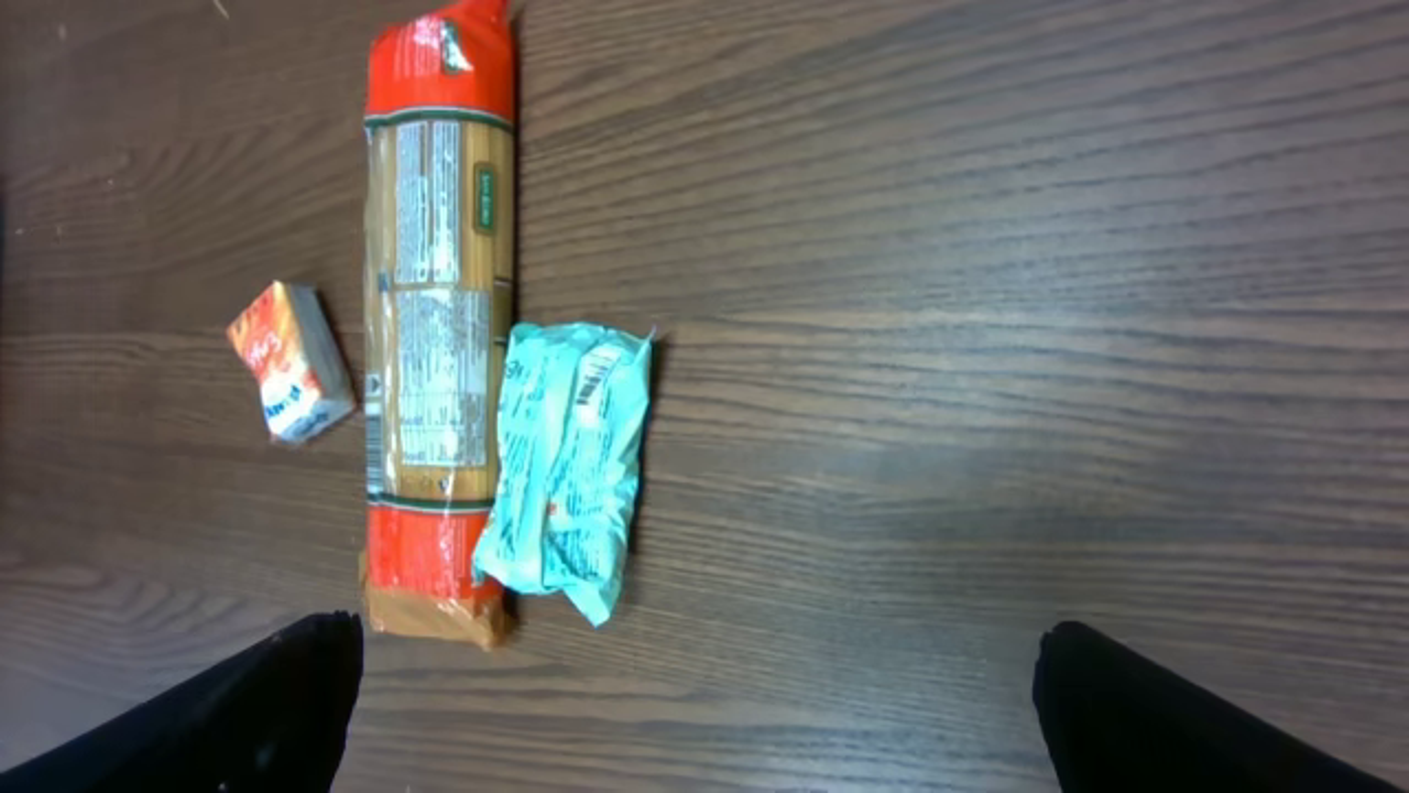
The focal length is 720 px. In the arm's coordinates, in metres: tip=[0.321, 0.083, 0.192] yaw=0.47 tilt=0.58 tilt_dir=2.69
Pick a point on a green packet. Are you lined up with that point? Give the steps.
Green packet: pixel (575, 395)
Spot straight below the gripper: (886, 493)
Gap right in the image ≈ -0.129 m
Gap up in the image ≈ 0.038 m
Image right, in the arm's axes = (cos(yaw), sin(yaw)) = (cos(0.47), sin(0.47)) = (0.892, 0.453)
Image up, in the arm's axes = (-sin(yaw), cos(yaw)) = (-0.453, 0.892)
Move = gap right × image right + gap up × image up = -0.129 × (0.892, 0.453) + 0.038 × (-0.453, 0.892) = (-0.132, -0.025) m
New position = tip + move = (0.321, 0.083) + (-0.132, -0.025) = (0.189, 0.058) m
Length of the move = √((-0.132)² + (-0.025)²) = 0.134 m
Lined up (within 0.02 m)? 0.134 ≥ 0.02, so no
